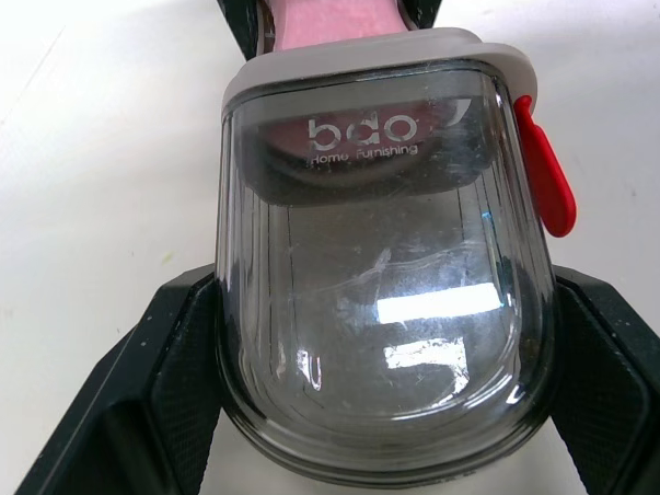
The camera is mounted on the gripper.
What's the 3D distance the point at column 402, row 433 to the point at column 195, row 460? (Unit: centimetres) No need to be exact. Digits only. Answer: 4
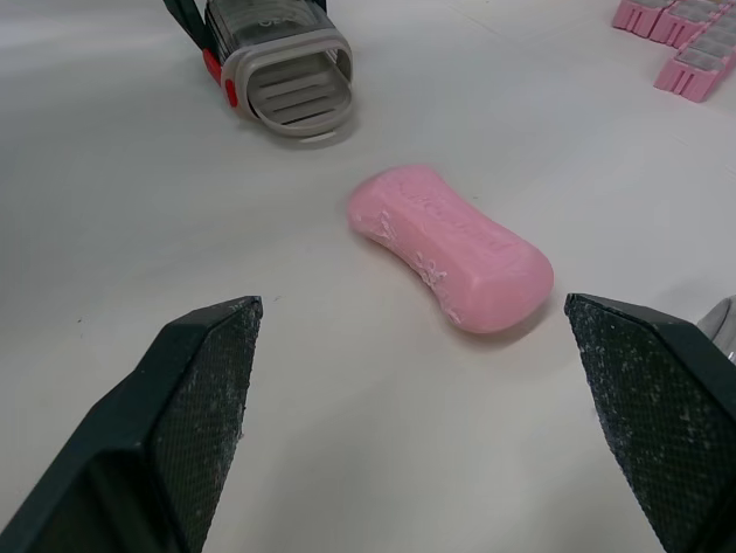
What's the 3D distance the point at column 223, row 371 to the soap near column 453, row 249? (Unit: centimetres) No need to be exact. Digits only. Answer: 10
